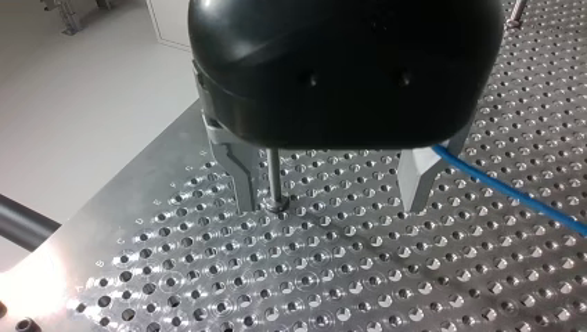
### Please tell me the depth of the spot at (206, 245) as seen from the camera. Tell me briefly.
Close to 30.0 cm.

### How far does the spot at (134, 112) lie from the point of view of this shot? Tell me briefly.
I'd say 148.0 cm.

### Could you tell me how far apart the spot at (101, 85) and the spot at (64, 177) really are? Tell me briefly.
Somewhere around 46.0 cm.

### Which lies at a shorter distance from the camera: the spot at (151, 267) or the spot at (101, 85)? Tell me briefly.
The spot at (151, 267), by the look of it.

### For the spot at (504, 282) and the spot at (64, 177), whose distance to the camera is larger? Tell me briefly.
The spot at (64, 177) lies farther out.

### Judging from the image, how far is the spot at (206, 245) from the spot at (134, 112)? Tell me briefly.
The distance is about 131.5 cm.

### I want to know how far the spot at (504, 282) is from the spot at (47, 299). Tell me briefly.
I get 29.8 cm.

